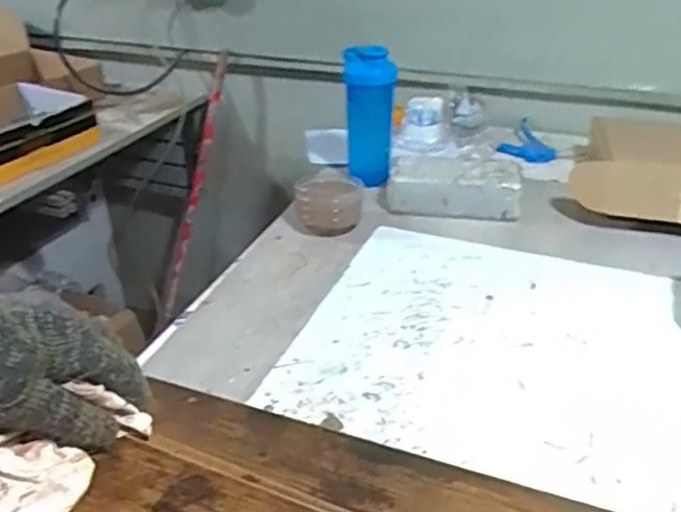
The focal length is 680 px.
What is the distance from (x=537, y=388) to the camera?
725 mm

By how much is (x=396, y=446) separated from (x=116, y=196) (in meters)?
1.48

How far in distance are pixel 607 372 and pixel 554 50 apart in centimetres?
115.0

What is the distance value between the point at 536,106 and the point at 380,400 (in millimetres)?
889

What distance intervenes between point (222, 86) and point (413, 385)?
112.9 centimetres

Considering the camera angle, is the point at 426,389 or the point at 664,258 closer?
the point at 426,389

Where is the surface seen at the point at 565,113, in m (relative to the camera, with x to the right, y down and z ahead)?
(0.459, -0.290, 1.381)

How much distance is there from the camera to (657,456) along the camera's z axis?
0.64 m

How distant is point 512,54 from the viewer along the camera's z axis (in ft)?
5.59

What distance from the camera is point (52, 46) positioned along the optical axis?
185.0 cm

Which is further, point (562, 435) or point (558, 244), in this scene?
point (558, 244)

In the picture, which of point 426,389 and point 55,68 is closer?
point 426,389

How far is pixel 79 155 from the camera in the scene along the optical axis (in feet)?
4.68

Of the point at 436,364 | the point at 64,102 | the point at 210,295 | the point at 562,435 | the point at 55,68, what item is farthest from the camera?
the point at 55,68

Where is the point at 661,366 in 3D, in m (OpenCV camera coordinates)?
(0.357, 0.124, 0.756)

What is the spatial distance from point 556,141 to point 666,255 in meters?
0.51

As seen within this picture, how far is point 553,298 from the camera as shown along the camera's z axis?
0.87 meters

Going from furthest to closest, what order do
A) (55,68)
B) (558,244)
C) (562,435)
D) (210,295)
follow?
(55,68) > (558,244) > (210,295) > (562,435)

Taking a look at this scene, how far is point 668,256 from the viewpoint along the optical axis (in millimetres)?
963

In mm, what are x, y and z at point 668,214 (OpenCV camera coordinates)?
(488, -61, 1007)

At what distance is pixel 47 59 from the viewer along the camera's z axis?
6.253 feet

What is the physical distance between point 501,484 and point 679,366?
0.29 m

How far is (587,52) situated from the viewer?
1.64 m
